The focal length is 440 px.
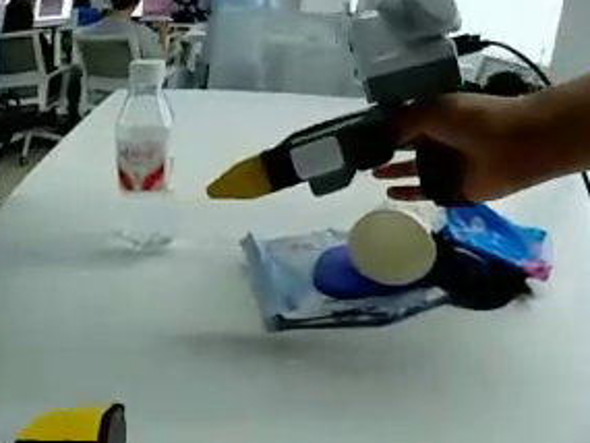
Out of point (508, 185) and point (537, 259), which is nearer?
point (508, 185)

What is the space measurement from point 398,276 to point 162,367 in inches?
8.18

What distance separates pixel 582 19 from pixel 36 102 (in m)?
3.799

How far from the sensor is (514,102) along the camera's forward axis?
0.229 meters

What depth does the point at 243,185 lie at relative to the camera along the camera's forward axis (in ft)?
0.917

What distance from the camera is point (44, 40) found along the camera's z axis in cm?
227.5

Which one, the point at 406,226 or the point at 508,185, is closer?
the point at 508,185

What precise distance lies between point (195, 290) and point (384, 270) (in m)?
0.163

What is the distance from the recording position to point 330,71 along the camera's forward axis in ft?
4.279

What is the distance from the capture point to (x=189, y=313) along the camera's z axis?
0.339m

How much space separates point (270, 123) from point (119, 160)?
1.771 ft

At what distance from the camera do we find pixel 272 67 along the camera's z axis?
1.281m

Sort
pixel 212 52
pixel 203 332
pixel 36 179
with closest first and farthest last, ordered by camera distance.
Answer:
pixel 203 332 → pixel 36 179 → pixel 212 52

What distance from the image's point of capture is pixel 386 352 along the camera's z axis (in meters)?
0.316

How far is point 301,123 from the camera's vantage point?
0.892 metres

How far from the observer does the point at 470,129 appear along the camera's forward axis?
241mm

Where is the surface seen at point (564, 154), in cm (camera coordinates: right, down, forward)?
(14.9, -3.8, 21.0)

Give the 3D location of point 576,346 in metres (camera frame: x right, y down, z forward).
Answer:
(0.248, 0.114, 0.323)

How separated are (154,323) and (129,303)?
0.035 metres

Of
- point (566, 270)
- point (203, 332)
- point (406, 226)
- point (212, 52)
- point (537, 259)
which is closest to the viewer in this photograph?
point (203, 332)

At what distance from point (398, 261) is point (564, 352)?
0.170m

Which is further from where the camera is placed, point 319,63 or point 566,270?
point 319,63

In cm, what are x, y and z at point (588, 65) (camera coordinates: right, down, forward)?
(205.5, -113.5, 246.9)
